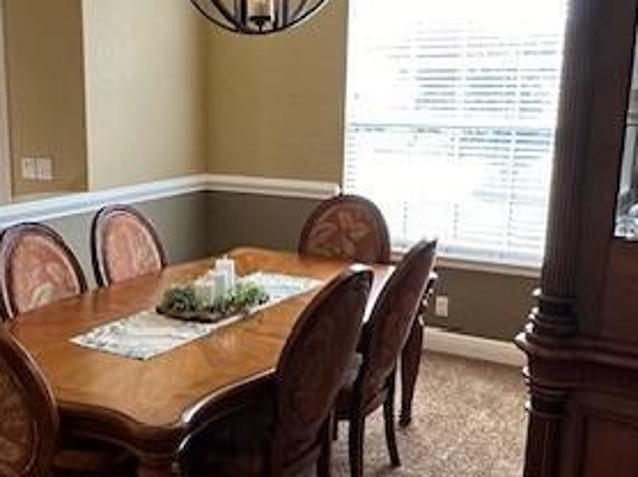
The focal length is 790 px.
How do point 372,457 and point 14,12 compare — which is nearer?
point 372,457

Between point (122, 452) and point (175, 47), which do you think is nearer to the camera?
point (122, 452)

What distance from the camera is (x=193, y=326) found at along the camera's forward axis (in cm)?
266

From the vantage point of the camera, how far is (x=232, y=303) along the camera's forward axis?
2820 mm

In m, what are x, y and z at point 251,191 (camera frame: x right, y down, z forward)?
(-0.45, -0.31, 5.07)

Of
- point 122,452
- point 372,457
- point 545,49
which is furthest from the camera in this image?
point 545,49

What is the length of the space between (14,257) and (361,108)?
2.45 metres

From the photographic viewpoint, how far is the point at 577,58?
177cm

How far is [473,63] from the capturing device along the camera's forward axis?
4.37 metres

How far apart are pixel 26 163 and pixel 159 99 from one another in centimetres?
89

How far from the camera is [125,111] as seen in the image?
174 inches

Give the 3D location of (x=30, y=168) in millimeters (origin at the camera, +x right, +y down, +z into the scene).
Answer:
(-1675, -408, 4376)

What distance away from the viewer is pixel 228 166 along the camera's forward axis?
5134 mm

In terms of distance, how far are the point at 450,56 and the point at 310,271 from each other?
165 centimetres

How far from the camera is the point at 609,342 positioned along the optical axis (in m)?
1.82

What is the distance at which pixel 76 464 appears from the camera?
209 centimetres

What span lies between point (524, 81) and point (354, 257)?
52.6 inches

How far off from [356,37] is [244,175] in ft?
3.69

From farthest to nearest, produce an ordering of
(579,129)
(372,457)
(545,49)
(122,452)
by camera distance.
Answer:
(545,49) > (372,457) > (122,452) > (579,129)

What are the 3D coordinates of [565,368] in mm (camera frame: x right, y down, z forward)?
(542, 291, 1859)

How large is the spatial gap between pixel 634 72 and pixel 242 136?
11.5ft

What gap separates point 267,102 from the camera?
4932 mm

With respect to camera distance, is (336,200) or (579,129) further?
(336,200)
